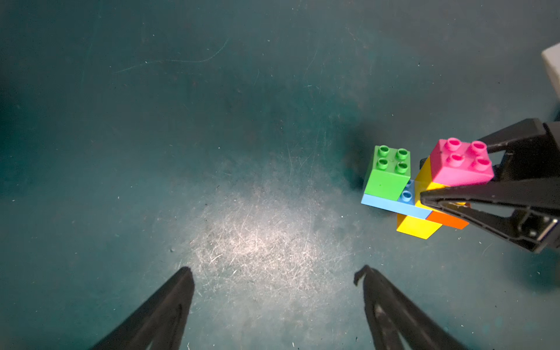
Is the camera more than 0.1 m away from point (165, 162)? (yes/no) yes
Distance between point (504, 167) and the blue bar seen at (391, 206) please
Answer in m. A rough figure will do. 0.09 m
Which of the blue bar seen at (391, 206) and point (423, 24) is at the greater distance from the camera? point (423, 24)
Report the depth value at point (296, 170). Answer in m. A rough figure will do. 0.22 m
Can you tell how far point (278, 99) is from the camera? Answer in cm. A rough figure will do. 21 cm
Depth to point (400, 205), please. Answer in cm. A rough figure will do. 20 cm
